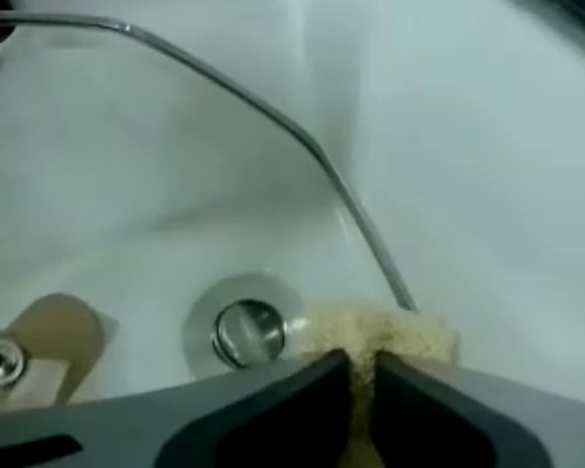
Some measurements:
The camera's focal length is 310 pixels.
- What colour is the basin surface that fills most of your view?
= White
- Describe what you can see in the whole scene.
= You are looking down into a white basin with a round metal drain, and your dark gripper fingers are at the bottom of the view next to a pale yellow sponge. A thin, bent grey tube or rod runs from the upper left down towards the sponge. At the lower left there is a brownish, rounded object with a shiny metal part.
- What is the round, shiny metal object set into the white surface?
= It is a drain with a metal stopper.
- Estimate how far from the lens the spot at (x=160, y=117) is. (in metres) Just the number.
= 0.173
